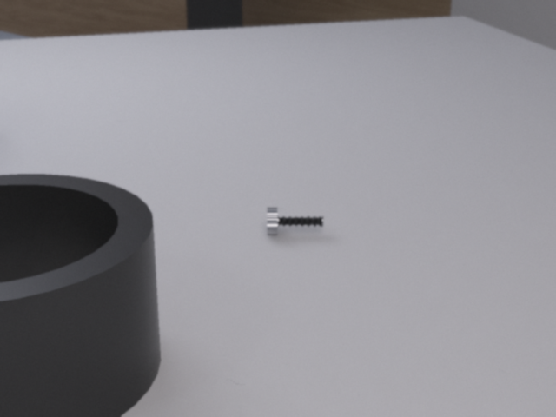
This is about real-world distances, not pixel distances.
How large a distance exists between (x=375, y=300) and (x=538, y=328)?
2.28 inches

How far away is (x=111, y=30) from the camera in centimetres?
444.4

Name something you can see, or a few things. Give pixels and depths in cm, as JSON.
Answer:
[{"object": "bolt", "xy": [287, 221], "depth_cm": 37.9}]

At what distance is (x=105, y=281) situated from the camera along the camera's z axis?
9.54 inches

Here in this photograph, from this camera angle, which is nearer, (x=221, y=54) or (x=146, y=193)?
(x=146, y=193)

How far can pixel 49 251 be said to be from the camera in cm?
31.1

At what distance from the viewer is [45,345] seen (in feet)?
0.771

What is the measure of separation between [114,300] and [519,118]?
0.365 meters

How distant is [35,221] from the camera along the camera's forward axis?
12.11 inches

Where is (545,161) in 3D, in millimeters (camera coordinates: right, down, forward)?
(141, -25, 472)

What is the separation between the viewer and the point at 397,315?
0.317m

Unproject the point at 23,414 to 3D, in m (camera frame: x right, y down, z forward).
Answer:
(-0.068, 0.055, 0.239)

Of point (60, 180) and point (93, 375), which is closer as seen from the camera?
point (93, 375)

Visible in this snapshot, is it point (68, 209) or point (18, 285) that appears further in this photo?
point (68, 209)

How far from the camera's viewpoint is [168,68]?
667mm

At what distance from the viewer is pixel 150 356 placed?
0.273 metres

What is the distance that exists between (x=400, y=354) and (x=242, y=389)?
5.5cm
